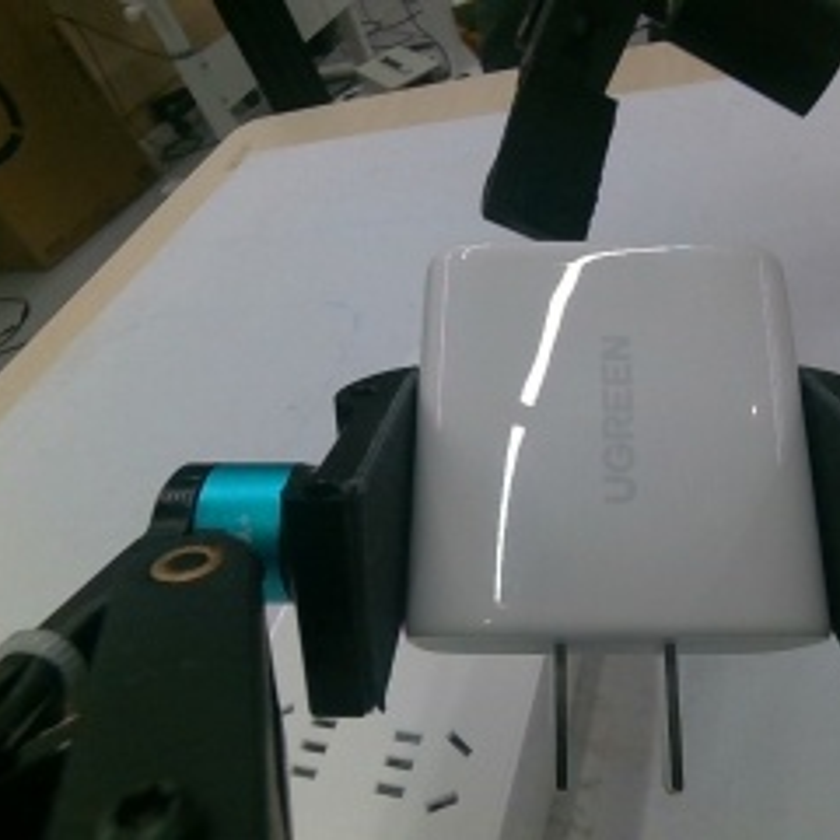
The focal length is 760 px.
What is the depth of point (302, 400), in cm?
34.8
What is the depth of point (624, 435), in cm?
8.3
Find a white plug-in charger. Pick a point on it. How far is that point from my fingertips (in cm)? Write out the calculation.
Where the fingertips would meet: pixel (600, 470), depth ≈ 11.4 cm
White plug-in charger: pixel (614, 533), depth ≈ 8.0 cm
Forward = object depth - fingertip depth = 8.0 - 11.4 = -3.4 cm
Right of the fingertips ≈ -0.1 cm
Down from the fingertips ≈ 0.5 cm
Total distance = √(forward² + right² + down²) = √((-3.4)² + (-0.1)² + 0.5²) = 3.4 cm
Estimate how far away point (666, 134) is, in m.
0.424
